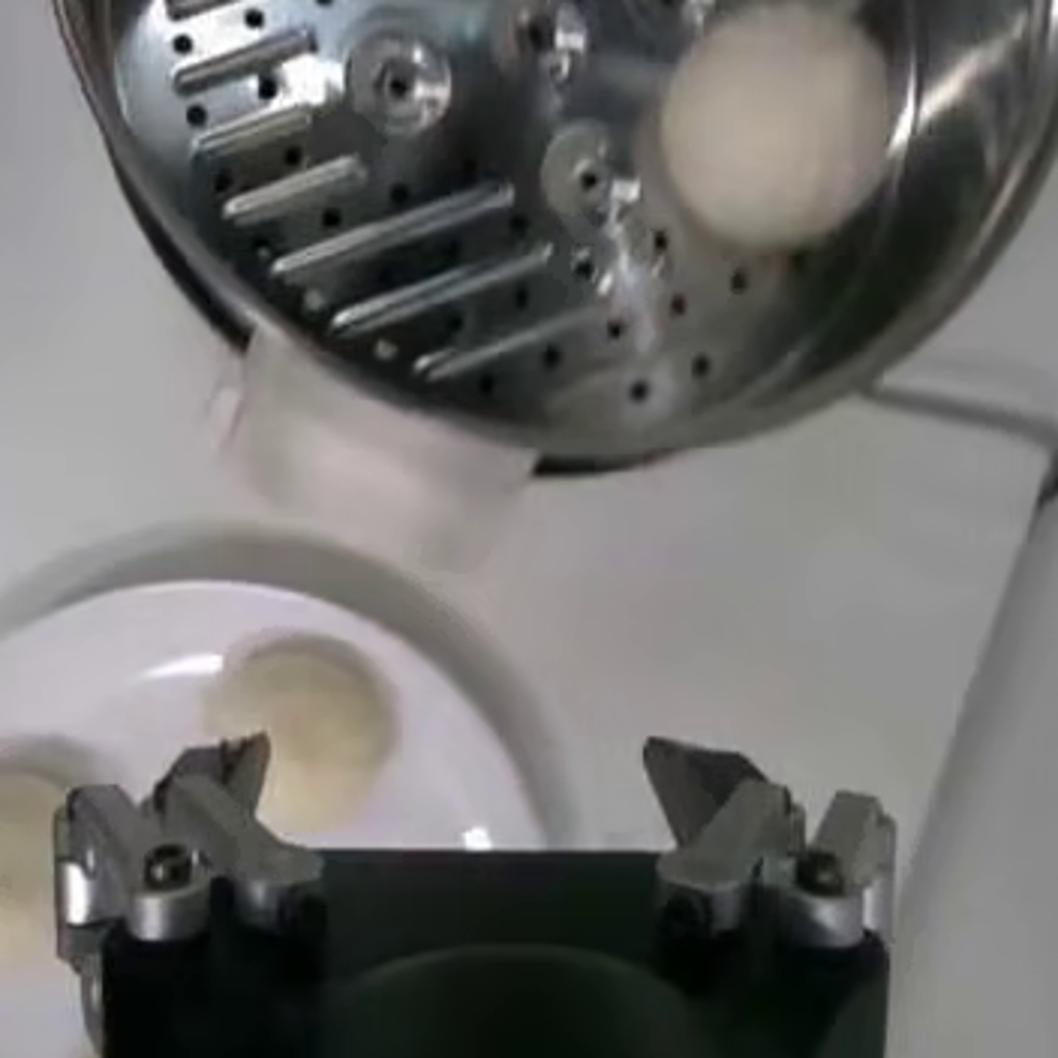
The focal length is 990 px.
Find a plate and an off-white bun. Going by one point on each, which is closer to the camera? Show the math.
Plate: at (73, 701), depth ≈ 43.5 cm
Off-white bun: at (773, 121), depth ≈ 30.3 cm
Comparison: 30.3 < 43.5
Closer: off-white bun
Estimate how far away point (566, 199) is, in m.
0.335
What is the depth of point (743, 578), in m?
0.493
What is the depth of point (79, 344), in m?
0.452
